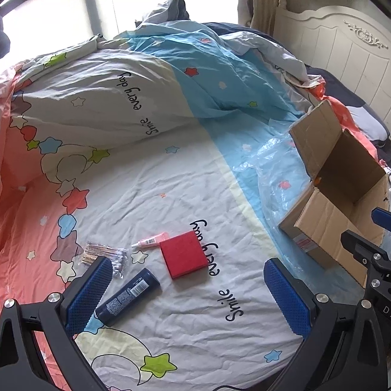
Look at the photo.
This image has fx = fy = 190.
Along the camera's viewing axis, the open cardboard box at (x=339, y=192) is 40.0 centimetres out.
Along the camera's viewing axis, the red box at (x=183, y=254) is 30.7 centimetres out.
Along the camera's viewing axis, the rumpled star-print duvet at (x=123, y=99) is 38.8 centimetres out.
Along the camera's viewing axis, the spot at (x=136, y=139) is 48.0 centimetres out.
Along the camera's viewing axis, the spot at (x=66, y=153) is 41.8 centimetres out.
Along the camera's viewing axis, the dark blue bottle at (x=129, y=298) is 26.7 centimetres out.
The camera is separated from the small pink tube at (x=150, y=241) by 34.2 centimetres.
